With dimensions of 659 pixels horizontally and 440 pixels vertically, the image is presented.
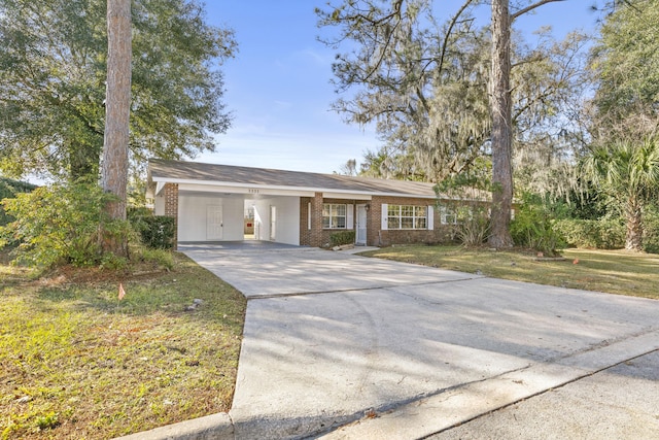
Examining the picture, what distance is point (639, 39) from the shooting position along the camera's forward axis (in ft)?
54.4

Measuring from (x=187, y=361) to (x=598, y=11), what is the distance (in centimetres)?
1559

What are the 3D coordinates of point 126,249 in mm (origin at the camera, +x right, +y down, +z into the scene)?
(-4121, 605, 7238)

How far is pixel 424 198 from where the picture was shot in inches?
690

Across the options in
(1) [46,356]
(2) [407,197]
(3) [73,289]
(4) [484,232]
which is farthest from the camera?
(2) [407,197]

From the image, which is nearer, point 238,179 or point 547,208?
point 547,208

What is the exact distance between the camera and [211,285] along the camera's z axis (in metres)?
6.44

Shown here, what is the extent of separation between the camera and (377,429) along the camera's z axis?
88.7 inches

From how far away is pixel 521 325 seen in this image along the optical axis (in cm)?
452

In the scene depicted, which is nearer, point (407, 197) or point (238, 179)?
point (238, 179)

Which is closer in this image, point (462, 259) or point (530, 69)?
point (462, 259)

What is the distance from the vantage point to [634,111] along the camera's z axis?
16.4 m

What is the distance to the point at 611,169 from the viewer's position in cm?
1415

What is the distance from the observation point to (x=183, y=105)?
49.5ft

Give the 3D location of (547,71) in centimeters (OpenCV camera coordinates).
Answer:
(1050, -715, 1722)

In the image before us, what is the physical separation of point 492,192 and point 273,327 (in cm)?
1083

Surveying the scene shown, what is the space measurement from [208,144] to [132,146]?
3.55 metres

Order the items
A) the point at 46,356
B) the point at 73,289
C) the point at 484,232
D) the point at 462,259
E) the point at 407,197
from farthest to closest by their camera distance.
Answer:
the point at 407,197 → the point at 484,232 → the point at 462,259 → the point at 73,289 → the point at 46,356

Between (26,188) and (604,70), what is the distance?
25.6 meters

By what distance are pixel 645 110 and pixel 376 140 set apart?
14.1m

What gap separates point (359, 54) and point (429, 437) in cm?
1747

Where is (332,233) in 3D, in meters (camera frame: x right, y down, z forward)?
(0.12, 0.60, 16.03)

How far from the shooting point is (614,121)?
1642 cm
